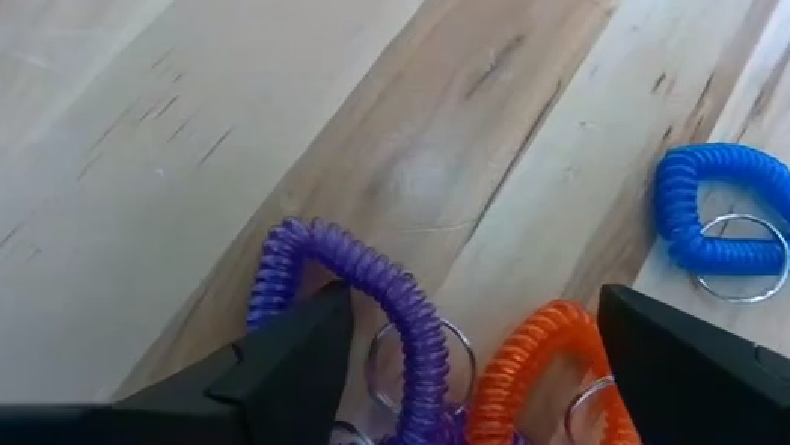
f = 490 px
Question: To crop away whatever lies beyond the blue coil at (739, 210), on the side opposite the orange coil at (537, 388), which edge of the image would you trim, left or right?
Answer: right

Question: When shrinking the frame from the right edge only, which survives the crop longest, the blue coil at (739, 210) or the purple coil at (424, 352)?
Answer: the purple coil

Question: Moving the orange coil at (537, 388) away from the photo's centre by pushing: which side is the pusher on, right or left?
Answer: left

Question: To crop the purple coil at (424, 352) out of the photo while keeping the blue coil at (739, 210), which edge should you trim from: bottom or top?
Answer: bottom

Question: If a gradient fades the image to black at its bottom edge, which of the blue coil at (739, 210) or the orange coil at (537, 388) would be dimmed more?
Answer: the orange coil

